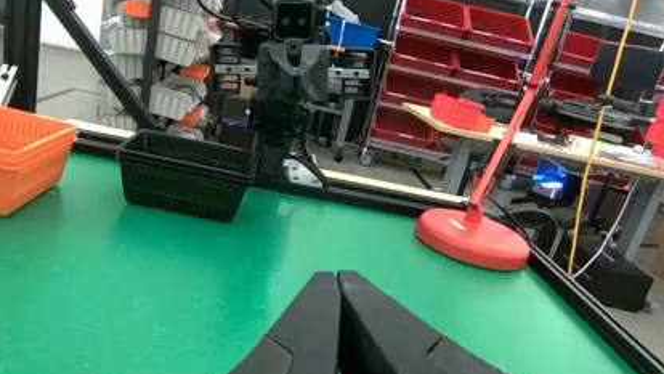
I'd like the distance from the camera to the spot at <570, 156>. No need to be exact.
Its depth is about 239 cm.
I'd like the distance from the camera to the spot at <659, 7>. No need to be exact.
Its depth is about 436 cm.
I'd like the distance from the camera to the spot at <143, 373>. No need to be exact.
Its depth is about 31 cm.
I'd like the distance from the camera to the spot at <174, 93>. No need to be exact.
Its depth is about 253 cm.
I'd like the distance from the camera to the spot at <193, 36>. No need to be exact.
Its depth is about 239 cm.
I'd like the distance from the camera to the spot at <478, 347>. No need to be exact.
Its depth is about 45 cm.
